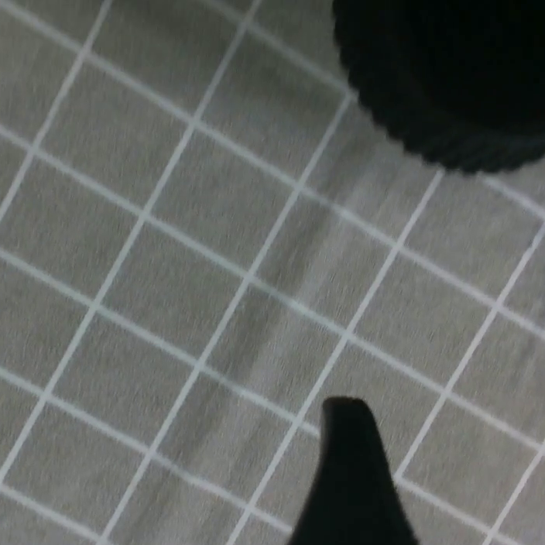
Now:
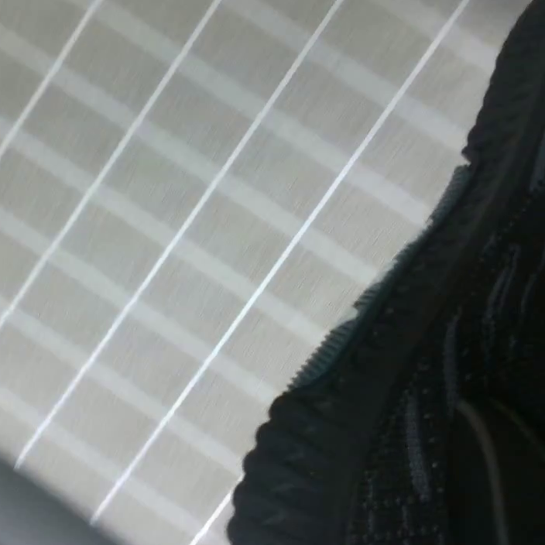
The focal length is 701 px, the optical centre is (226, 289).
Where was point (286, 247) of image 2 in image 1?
[20, 431]
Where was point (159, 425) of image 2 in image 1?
out of view
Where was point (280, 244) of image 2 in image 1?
[13, 428]
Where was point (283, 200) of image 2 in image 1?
[10, 377]
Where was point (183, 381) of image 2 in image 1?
out of view
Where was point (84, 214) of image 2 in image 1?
out of view
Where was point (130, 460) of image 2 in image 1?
out of view
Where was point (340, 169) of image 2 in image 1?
[72, 333]
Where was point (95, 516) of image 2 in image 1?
out of view
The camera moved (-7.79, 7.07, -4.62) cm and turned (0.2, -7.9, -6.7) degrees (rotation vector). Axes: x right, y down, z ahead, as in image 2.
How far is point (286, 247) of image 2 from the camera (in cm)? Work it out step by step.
Match in image 1: (20, 431)
Lens distortion: small
With the camera's turn undone = (20, 431) rotated by (-0.2, 7.9, 6.7) degrees = (107, 410)
Parallax in x = 107 - 286 = -179 px
Pixels from centre = 107 - 226 = -119 px
Depth = (focal length * move right - pixels from centre * move ahead) / parallax = (701 * (-7.79) - (-119) * (-4.62)) / (-179) = (-5460.79 - 549.78) / (-179) = -6010.57 / (-179) = 33.6 cm
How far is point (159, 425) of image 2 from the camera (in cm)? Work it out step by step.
Match in image 1: out of view, so can't triangulate
Depth by eye: about 35.0 cm
